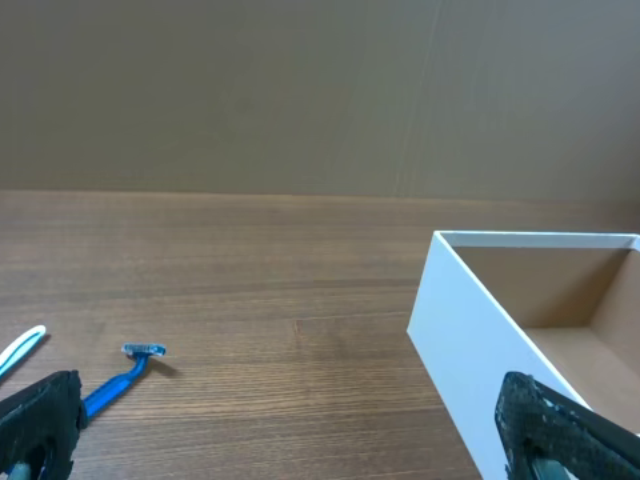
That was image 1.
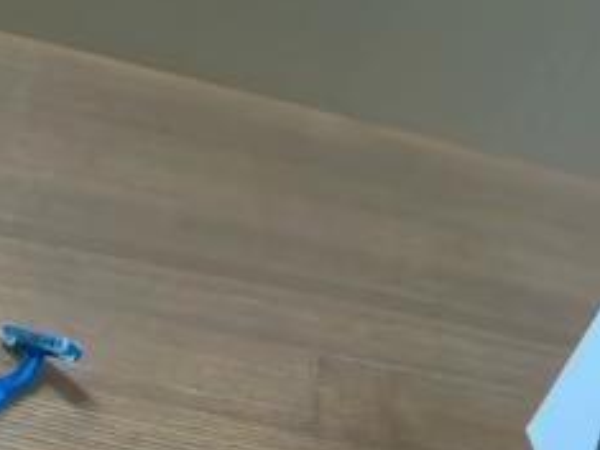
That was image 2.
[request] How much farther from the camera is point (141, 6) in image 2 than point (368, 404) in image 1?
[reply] 10.7 inches.
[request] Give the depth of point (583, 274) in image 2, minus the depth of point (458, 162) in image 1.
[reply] -4.8 inches.
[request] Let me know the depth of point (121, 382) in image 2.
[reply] 13.6 inches.
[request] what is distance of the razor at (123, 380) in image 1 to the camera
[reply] 11.8 inches.
